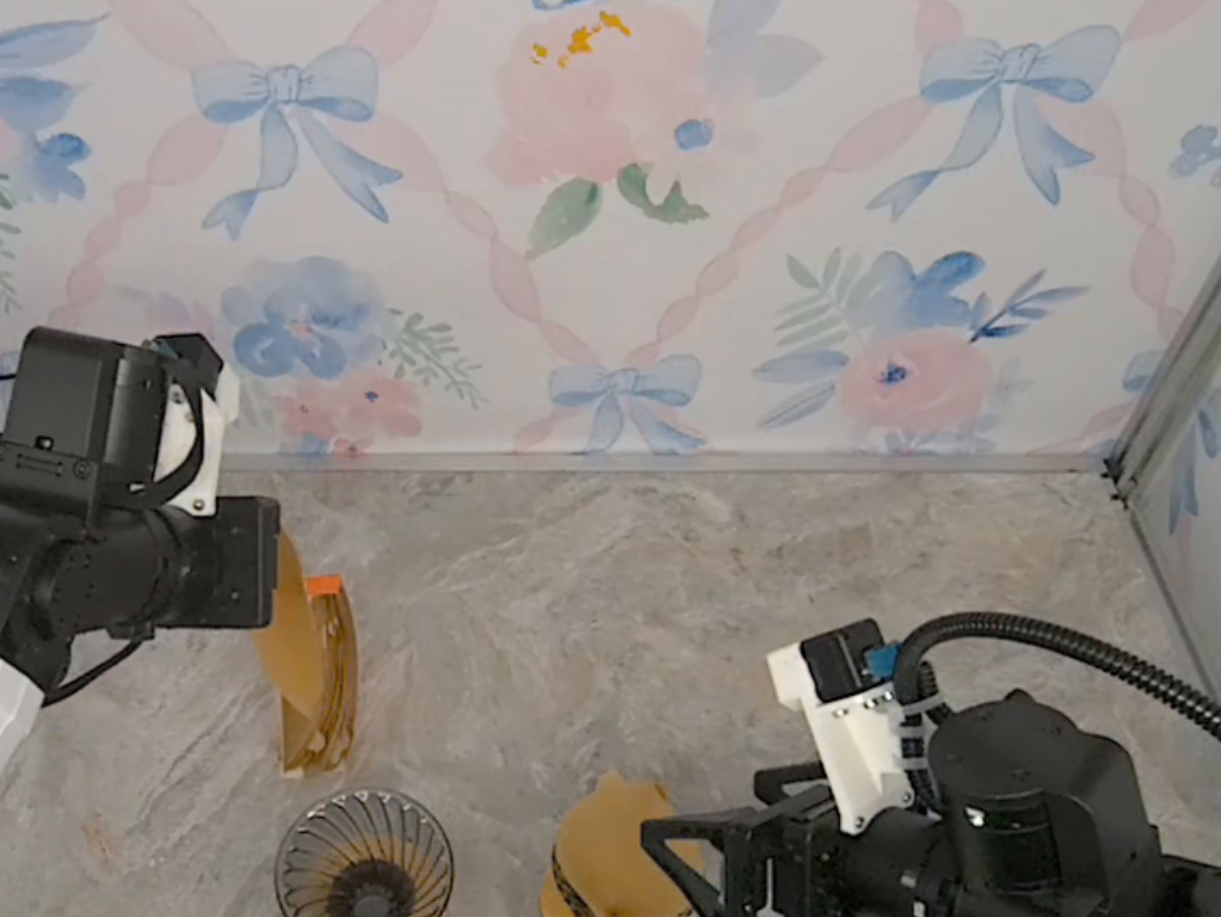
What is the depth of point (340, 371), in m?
1.202
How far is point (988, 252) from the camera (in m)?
1.116
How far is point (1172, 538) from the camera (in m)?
1.243
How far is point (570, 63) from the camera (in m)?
0.986
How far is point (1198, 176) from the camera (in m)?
1.057
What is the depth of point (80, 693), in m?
0.600
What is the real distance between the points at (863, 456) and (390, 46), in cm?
63.1
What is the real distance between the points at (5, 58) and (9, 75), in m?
0.014
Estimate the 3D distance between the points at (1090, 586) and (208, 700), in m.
0.801
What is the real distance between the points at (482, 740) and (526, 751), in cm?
3.8
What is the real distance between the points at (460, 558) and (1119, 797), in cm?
74.6
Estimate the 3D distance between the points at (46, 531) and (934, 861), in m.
0.396
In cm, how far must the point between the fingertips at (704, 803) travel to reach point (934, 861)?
14.6
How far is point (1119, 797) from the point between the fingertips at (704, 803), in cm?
23.7
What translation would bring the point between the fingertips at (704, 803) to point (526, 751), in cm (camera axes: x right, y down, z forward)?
-7.5, 1.6, 35.9
